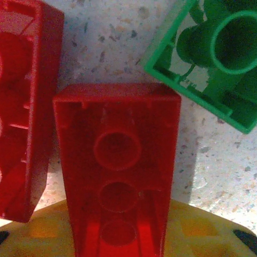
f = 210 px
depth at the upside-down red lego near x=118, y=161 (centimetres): 5.7
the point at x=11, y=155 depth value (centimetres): 6.4
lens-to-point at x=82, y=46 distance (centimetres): 6.8
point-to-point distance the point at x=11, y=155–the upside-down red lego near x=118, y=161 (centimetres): 3.5
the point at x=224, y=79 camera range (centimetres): 7.1
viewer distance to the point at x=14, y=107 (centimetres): 5.9
